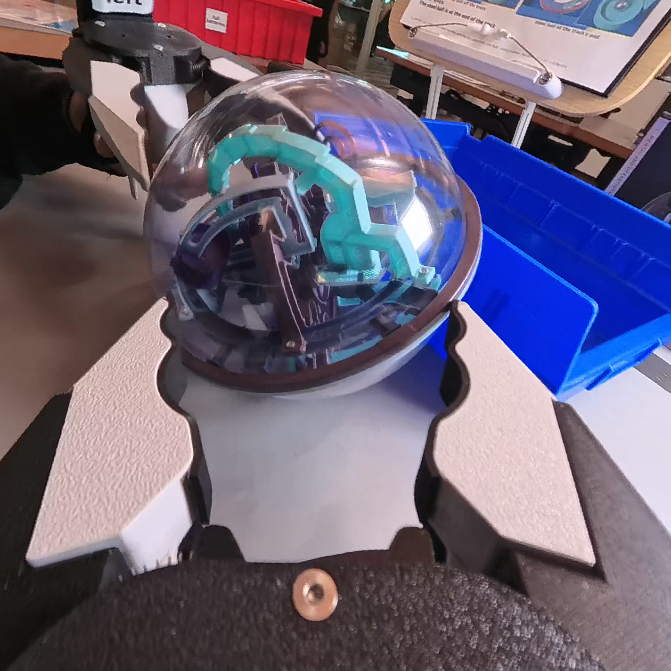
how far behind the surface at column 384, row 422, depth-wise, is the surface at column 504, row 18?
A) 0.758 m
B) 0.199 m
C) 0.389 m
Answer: B
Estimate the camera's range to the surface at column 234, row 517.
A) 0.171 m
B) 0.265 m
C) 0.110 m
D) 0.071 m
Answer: A
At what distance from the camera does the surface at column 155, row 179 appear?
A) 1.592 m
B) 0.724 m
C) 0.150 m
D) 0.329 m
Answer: C
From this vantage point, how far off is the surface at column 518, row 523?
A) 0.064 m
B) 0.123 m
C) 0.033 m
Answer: A
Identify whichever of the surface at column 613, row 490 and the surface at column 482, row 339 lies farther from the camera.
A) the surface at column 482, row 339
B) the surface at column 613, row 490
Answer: A
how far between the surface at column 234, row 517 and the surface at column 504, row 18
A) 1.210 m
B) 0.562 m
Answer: B
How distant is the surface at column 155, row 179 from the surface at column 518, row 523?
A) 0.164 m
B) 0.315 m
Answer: A
